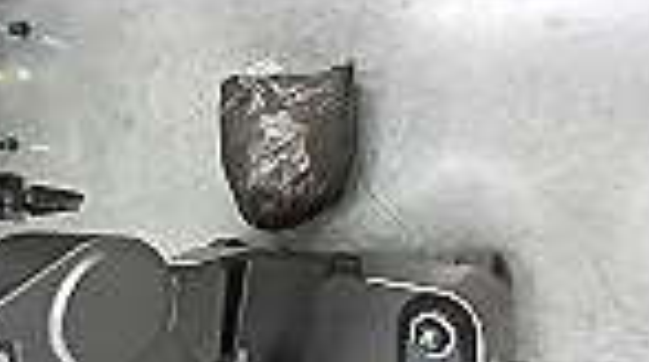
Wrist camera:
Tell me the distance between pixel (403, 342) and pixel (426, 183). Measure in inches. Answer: My estimate is 14.0 in.
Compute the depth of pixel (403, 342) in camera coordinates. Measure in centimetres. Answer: The depth is 51.2 cm.
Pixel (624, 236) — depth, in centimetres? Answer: Looks like 63.2 cm.
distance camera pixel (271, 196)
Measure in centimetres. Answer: Estimated at 76.4 cm.
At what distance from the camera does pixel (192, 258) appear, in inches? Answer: The camera is 31.0 in from pixel (192, 258).
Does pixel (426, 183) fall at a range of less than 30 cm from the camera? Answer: no
